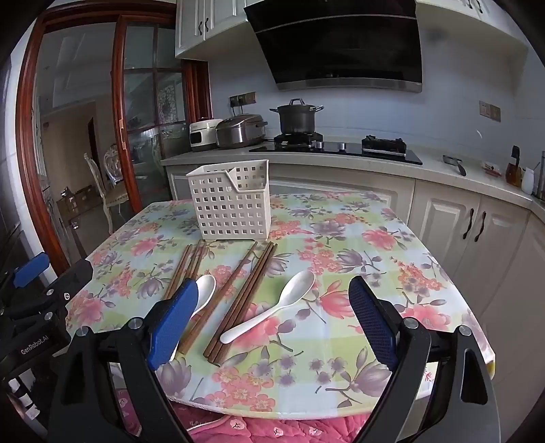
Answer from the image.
- Tell me the distance from the viewpoint to the spot at 261,58.
- 46.4 inches.
- how far between the spot at 355,268 and the spot at 155,151
- 65.3 inches.
- I'd like the distance from the camera to the spot at 238,53.
- 48.5 inches.
- For the log: distance between the spot at 138,229 and the spot at 238,53?
- 60.9 inches.
- The spot at 245,303 or the spot at 177,110, farther from camera?
- The spot at 177,110.
- I need to know if the spot at 155,151 is closer than 80 inches to the camera.
- Yep.
